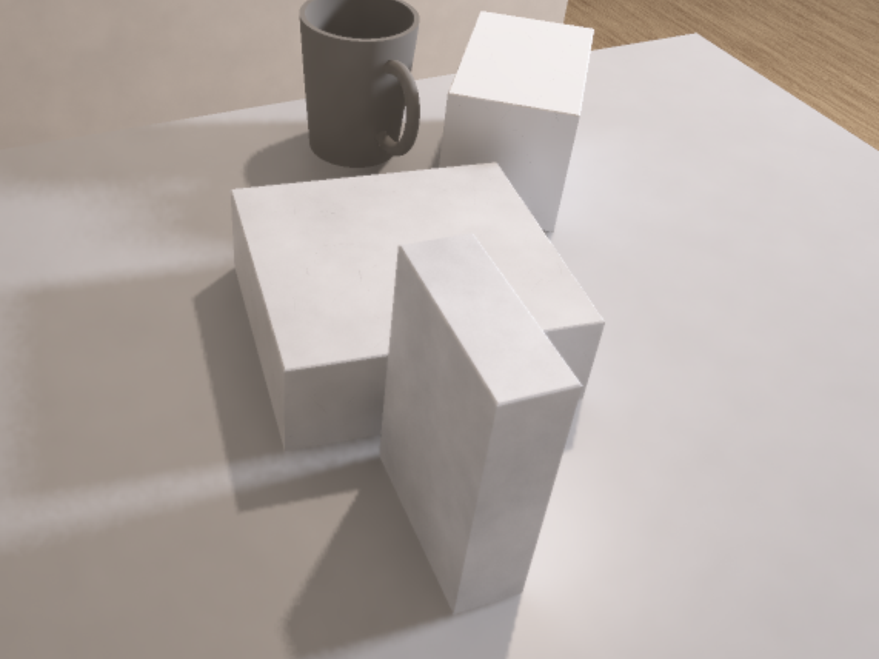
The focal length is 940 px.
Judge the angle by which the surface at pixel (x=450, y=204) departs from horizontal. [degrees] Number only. 0
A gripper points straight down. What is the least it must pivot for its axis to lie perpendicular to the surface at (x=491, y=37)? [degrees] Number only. 0
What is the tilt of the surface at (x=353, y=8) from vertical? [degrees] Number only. 4
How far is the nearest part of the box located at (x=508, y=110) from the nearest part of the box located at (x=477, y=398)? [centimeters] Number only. 21.3
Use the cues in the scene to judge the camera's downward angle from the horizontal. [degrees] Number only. 41
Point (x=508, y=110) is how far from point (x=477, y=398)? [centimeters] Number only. 30.7
